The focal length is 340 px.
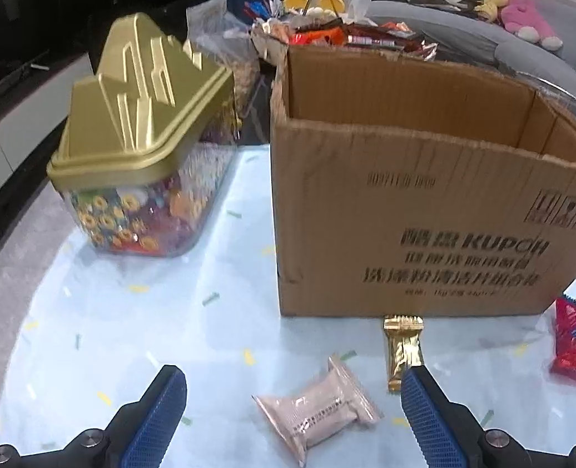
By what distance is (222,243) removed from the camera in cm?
30.0

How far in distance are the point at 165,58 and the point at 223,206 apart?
0.16 metres

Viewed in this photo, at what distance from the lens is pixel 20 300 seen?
29.95 inches

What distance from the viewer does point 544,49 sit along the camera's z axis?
1.46 metres

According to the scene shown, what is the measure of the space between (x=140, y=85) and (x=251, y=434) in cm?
26.9

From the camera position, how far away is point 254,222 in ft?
1.04

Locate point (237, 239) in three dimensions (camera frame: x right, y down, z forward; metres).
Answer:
(-0.045, 0.004, 0.303)

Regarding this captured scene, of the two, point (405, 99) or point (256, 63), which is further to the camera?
point (256, 63)

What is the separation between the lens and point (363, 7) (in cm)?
65.7

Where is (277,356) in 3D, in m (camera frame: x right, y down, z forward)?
(-0.008, 0.084, 0.224)

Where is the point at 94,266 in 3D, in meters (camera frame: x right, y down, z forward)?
(-0.181, 0.025, 0.283)

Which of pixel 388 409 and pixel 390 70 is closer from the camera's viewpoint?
pixel 388 409

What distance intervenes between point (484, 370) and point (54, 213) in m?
1.29

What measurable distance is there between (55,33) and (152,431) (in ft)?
6.18

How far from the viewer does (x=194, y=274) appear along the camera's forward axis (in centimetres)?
27.7

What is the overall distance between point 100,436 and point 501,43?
2107 mm

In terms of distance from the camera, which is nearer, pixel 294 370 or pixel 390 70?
pixel 294 370

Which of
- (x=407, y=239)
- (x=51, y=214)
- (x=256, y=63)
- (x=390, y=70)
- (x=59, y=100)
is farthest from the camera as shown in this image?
(x=59, y=100)

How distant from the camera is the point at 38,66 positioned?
113.6 centimetres

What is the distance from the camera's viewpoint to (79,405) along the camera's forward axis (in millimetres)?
192

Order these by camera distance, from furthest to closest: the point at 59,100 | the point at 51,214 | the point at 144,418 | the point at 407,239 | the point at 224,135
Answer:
the point at 59,100
the point at 51,214
the point at 224,135
the point at 407,239
the point at 144,418

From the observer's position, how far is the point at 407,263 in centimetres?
19.4

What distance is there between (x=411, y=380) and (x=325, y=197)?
0.09m
